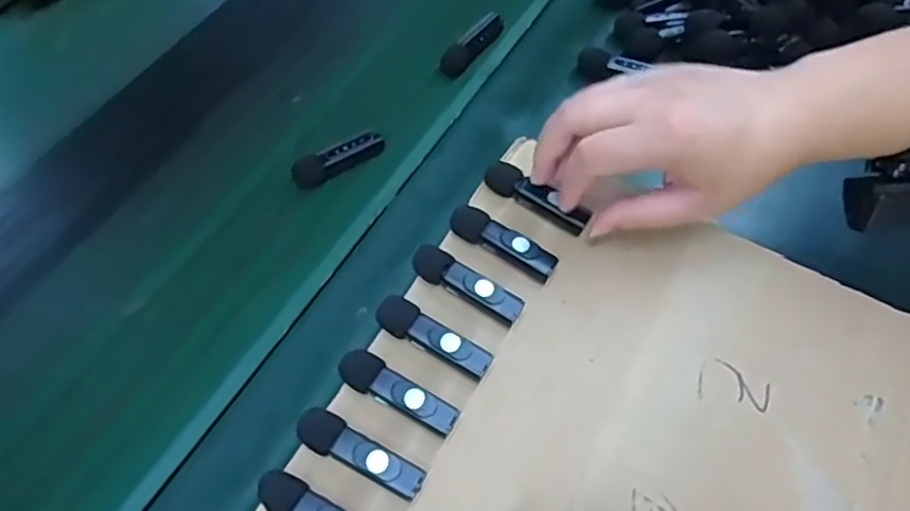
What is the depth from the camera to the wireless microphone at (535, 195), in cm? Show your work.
Edge pixels: (486, 169), (585, 227)
Real span across the line of sight ≈ 6.7 cm
Apparent span = √((585 - 486)² + (227 - 169)²) = 115 px
Focal length ≈ 670 px
Depth = focal length × real span / apparent span = 670 × 6.7 / 115 = 39.0 cm
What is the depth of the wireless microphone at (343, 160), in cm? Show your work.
Edge pixels: (292, 180), (380, 134)
Real span across the line of sight ≈ 6.8 cm
Apparent span = √((380 - 292)² + (180 - 134)²) = 99 px
Depth = focal length × real span / apparent span = 670 × 6.8 / 99 = 46.0 cm
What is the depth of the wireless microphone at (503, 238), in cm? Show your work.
Edge pixels: (452, 214), (553, 269)
Real span across the line of sight ≈ 6.5 cm
Apparent span = √((553 - 452)² + (269 - 214)²) = 115 px
Depth = focal length × real span / apparent span = 670 × 6.5 / 115 = 37.9 cm
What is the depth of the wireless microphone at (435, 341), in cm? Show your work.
Edge pixels: (379, 305), (485, 372)
Real span across the line of sight ≈ 6.5 cm
Apparent span = √((485 - 379)² + (372 - 305)²) = 125 px
Depth = focal length × real span / apparent span = 670 × 6.5 / 125 = 34.8 cm
